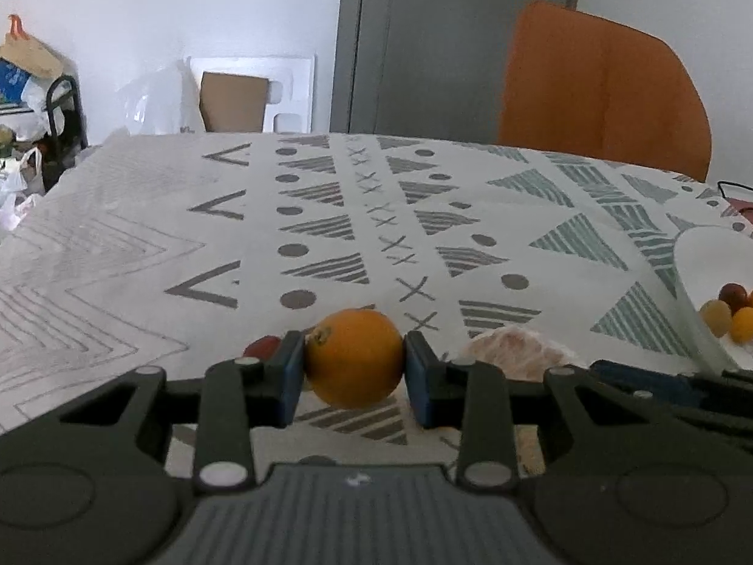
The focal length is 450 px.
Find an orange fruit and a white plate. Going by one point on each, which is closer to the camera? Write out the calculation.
Orange fruit: at (353, 354), depth ~ 13.3 cm
White plate: at (710, 255), depth ~ 27.4 cm
Compare the depths: 13.3 < 27.4
Answer: orange fruit
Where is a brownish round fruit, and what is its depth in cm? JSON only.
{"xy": [733, 294], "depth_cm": 23.9}
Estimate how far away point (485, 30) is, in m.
1.499
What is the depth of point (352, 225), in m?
0.305
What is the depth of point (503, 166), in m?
0.412
